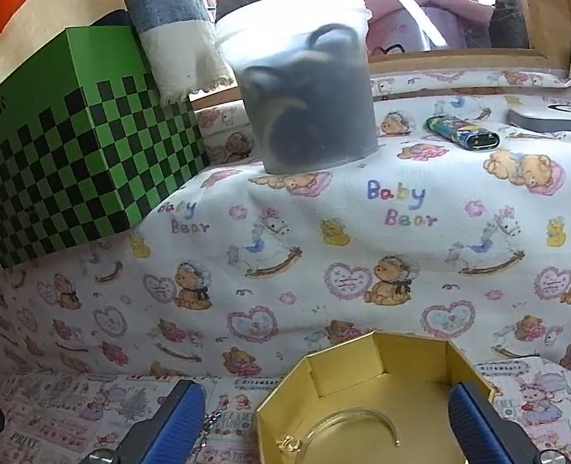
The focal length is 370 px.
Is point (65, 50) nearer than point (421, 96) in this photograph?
Yes

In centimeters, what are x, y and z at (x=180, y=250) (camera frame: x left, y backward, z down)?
(6.9, -23.2, 1.0)

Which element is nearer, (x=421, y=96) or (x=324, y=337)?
(x=324, y=337)

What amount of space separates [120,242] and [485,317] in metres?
0.253

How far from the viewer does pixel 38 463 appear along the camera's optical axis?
0.677 feet

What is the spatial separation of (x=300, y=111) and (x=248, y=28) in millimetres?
58

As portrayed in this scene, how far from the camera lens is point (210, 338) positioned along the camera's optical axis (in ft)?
0.844

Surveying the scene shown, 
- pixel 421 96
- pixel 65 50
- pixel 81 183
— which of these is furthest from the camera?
pixel 421 96

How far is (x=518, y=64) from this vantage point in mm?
258

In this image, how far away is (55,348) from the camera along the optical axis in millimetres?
314

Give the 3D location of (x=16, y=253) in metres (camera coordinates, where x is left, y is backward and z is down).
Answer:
(0.225, -0.241, 0.007)

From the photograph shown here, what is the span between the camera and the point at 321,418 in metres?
0.208

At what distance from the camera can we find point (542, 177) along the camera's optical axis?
0.159 meters

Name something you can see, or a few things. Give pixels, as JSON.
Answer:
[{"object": "thin gold bangle", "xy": [357, 429]}]

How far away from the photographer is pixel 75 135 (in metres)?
0.185

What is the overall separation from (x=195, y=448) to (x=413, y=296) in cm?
17.9

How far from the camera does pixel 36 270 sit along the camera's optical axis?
0.271 meters

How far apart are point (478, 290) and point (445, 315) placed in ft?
0.094
